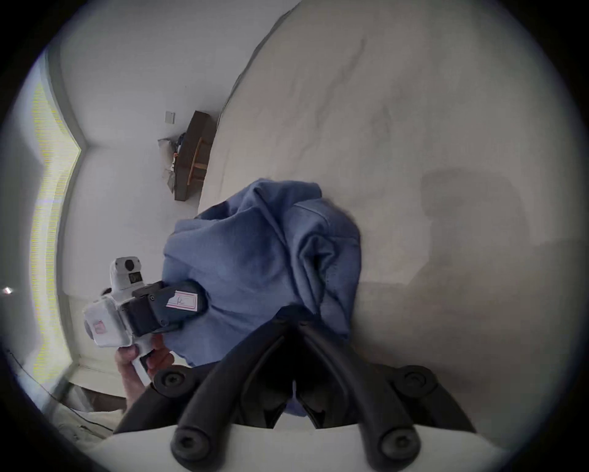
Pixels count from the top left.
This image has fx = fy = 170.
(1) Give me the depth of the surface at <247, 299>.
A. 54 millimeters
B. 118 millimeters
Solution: B.
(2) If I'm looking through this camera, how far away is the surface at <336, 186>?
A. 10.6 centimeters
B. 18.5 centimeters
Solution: A.
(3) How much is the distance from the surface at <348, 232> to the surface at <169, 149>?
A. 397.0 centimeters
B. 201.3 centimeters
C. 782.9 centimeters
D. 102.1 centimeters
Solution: B.
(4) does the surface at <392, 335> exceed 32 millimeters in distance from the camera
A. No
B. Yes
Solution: B.
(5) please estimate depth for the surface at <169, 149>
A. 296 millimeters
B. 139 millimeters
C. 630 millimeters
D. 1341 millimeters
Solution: D.
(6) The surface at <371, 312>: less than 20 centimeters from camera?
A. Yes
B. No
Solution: A.
